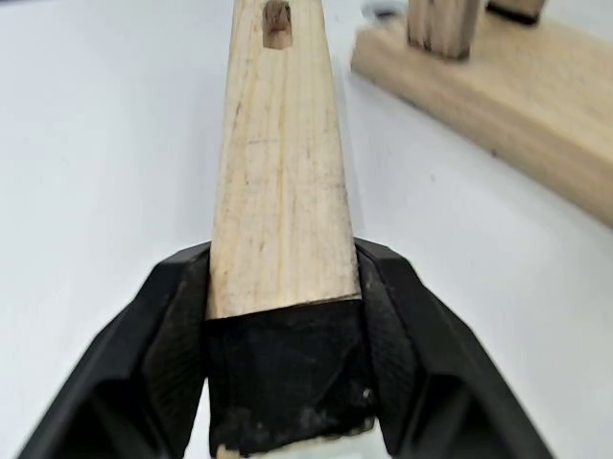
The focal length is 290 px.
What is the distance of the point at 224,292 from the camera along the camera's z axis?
76 mm

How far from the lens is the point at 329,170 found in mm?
97

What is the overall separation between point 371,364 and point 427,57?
0.643 feet

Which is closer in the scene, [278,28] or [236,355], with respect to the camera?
[236,355]

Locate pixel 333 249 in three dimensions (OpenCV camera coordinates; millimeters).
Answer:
(8, 6, 82)

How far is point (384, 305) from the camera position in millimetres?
64

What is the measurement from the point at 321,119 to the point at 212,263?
0.065 m

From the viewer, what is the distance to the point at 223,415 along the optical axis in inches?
2.59

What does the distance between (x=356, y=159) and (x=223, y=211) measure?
0.105 meters

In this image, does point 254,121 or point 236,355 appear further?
point 254,121

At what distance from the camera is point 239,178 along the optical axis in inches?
3.76

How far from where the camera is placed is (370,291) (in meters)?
0.071

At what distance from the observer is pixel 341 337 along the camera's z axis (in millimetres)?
71

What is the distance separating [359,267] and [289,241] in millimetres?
21

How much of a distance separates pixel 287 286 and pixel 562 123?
0.171 metres

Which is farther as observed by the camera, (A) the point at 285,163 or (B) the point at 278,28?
(B) the point at 278,28

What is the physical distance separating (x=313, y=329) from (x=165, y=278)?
0.037m

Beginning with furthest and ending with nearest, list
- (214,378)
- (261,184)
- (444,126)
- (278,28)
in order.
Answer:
1. (444,126)
2. (278,28)
3. (261,184)
4. (214,378)

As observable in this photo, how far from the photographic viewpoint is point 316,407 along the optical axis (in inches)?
2.57

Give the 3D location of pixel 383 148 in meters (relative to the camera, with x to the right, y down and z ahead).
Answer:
(0.046, -0.049, 0.178)

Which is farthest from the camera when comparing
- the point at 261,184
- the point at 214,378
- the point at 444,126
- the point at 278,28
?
the point at 444,126

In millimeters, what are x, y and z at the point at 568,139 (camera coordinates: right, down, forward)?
(130, -45, 146)

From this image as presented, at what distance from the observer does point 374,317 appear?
6.9 cm
